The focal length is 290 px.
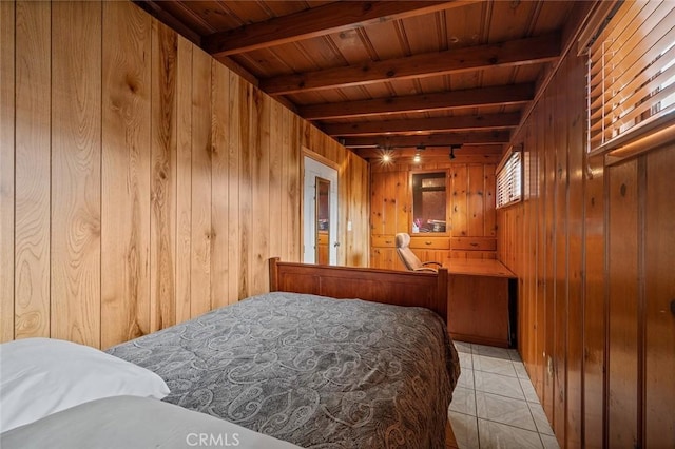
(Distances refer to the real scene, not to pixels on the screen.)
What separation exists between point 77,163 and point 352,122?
2.89m

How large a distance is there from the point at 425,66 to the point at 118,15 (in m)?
1.80

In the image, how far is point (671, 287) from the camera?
2.60ft

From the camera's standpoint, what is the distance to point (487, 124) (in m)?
3.20

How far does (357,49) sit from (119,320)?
216 centimetres

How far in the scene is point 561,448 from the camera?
64.1 inches

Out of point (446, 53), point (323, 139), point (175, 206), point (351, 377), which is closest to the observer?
point (351, 377)

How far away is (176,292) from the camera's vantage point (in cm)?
167

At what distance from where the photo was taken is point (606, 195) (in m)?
1.13

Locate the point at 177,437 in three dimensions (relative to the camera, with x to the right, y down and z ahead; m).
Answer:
(-0.29, 0.39, 0.53)

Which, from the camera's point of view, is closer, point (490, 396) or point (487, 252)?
point (490, 396)

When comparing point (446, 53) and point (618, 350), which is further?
point (446, 53)

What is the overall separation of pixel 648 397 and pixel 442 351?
2.74 ft

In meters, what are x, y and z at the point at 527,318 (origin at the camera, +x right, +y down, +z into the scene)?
(1.63, 0.81, 2.48)

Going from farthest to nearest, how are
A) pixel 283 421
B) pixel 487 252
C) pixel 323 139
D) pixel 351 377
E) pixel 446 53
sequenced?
pixel 487 252 > pixel 323 139 > pixel 446 53 > pixel 351 377 > pixel 283 421

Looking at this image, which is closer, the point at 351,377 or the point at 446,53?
the point at 351,377

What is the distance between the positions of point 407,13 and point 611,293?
155cm

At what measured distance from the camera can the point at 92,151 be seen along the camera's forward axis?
1.28m

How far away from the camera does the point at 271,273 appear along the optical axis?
7.86 feet

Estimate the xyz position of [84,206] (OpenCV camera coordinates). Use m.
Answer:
(-1.10, -0.08, 1.26)

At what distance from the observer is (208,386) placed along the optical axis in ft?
3.11

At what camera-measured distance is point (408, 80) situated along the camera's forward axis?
2512 millimetres

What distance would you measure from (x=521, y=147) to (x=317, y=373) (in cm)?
283
